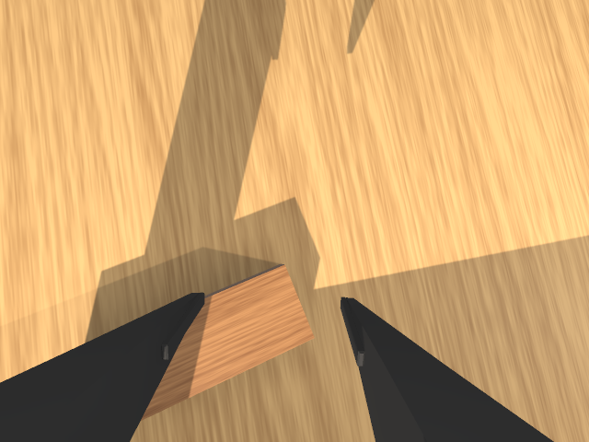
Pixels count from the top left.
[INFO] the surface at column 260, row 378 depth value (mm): 229
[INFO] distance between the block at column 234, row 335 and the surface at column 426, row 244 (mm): 178
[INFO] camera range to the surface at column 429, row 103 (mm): 279
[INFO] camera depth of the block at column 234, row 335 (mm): 197
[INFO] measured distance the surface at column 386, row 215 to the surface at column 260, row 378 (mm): 168
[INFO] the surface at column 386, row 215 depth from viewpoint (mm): 259
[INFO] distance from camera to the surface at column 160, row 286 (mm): 227
